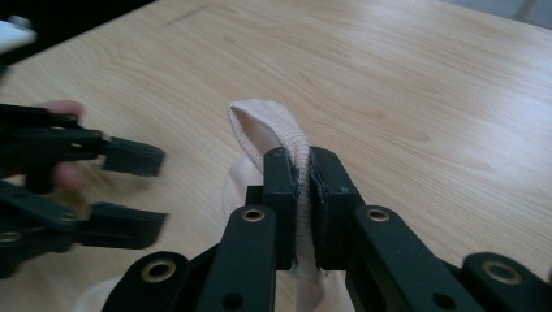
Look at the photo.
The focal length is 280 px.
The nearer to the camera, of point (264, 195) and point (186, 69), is point (264, 195).
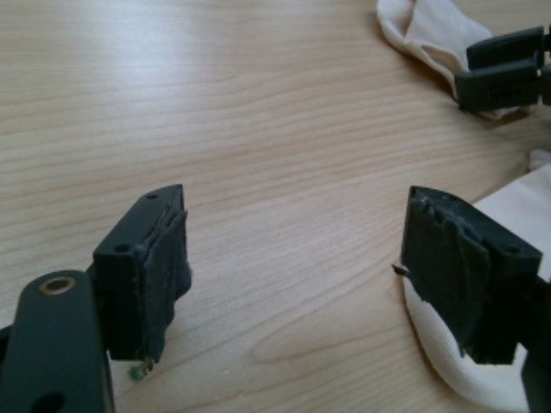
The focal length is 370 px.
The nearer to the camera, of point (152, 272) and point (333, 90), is point (152, 272).
